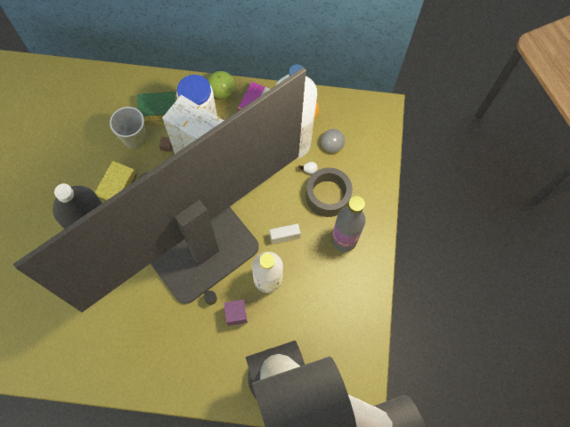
the bottle located at (349, 225) z distance from camera (meters) ... 1.27
the monitor located at (177, 210) / the surface at (407, 161) distance (meters) ... 1.32
greater camera distance (the surface at (375, 99), the monitor located at (177, 210)) ... surface at (375, 99)
closer to viewer the cup located at (129, 125) vs the surface at (419, 239) ... cup located at (129, 125)
estimated 3D distance, the bottle located at (349, 225) to the cup located at (129, 125) (meters) ... 0.60
the surface at (407, 161) camera distance (meters) ... 2.27
